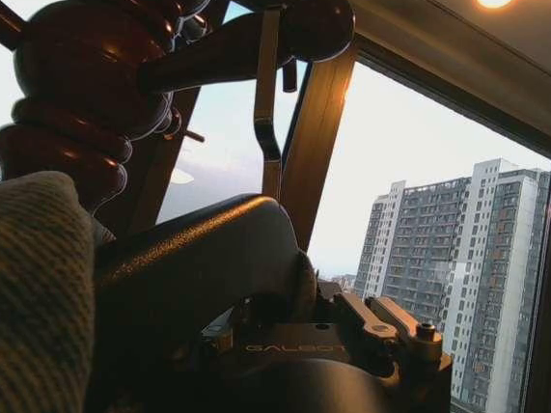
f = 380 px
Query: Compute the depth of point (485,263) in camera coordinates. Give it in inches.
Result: 65.7 in.
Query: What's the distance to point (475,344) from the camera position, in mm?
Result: 1624 mm.
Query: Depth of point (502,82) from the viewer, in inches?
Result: 61.8 in.
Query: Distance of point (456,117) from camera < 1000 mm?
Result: No.
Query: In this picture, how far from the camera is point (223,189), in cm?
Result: 125.6 cm.
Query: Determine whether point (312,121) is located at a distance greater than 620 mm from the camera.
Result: Yes.
